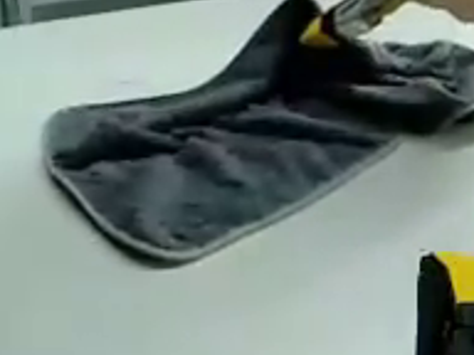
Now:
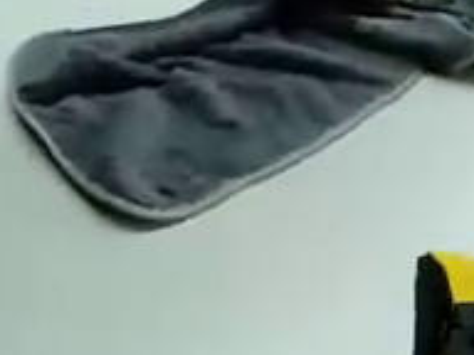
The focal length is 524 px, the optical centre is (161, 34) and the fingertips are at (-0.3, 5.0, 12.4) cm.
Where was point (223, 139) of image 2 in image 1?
[230, 195]
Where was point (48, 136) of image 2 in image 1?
[80, 194]
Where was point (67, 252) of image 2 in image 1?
[96, 292]
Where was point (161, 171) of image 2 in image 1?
[177, 221]
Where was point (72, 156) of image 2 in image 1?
[102, 210]
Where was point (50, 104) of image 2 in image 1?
[81, 169]
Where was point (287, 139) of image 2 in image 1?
[286, 194]
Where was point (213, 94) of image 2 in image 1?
[222, 159]
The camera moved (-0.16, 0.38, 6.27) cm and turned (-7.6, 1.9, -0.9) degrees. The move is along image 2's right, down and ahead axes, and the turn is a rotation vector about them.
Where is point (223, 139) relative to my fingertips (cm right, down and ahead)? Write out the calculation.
Match in image 1: (230, 195)
Lens distortion: too large to triangulate
Depth: about 32.1 cm
Right of the camera: about 3.9 cm
Down from the camera: about 6.6 cm
Offset = (right, down, depth) - fingertips = (3.9, 6.6, 32.1) - (-0.3, 5.0, 12.4) = (4.2, 1.6, 19.7) cm
Between the fingers? no
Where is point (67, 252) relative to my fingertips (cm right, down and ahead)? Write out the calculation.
Match in image 1: (96, 292)
Lens distortion: too large to triangulate
Depth: about 24.0 cm
Right of the camera: about -4.6 cm
Down from the camera: about 10.8 cm
Offset = (right, down, depth) - fingertips = (-4.6, 10.8, 24.0) - (-0.3, 5.0, 12.4) = (-4.3, 5.8, 11.6) cm
Between the fingers? no
